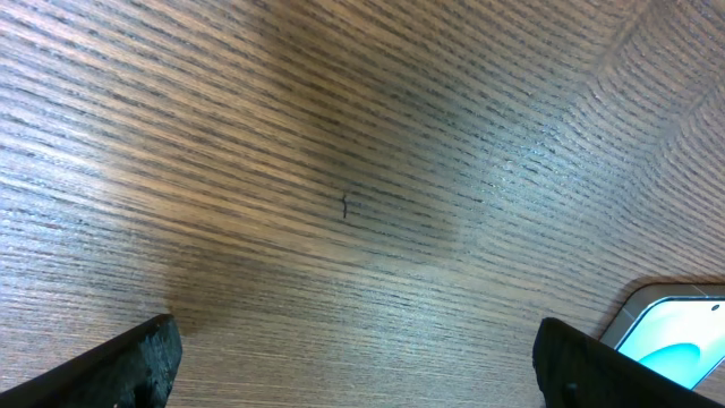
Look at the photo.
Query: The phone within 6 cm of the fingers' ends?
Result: No.
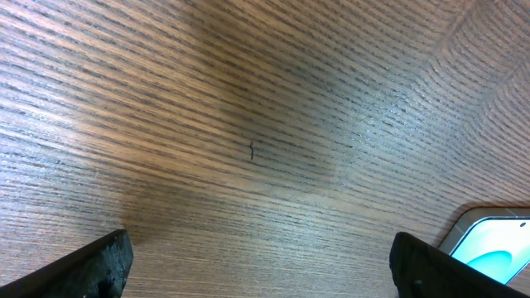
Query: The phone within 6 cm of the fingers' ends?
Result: No.
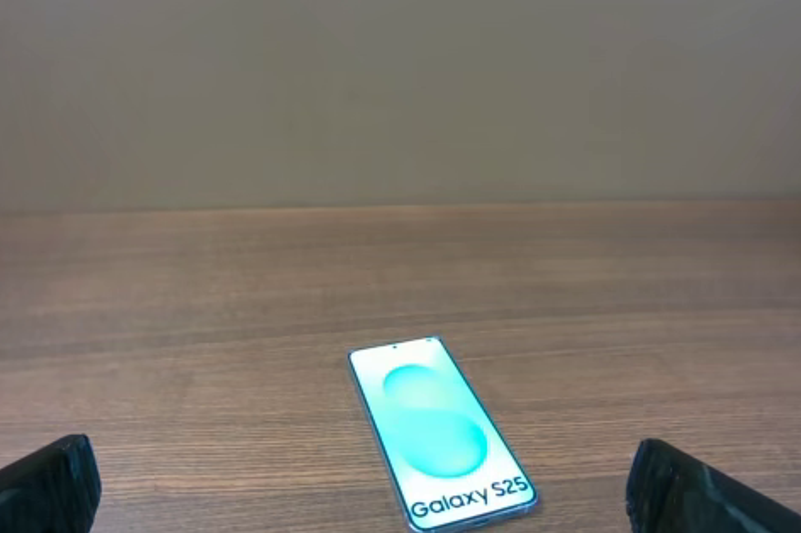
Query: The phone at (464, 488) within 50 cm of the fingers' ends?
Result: Yes.
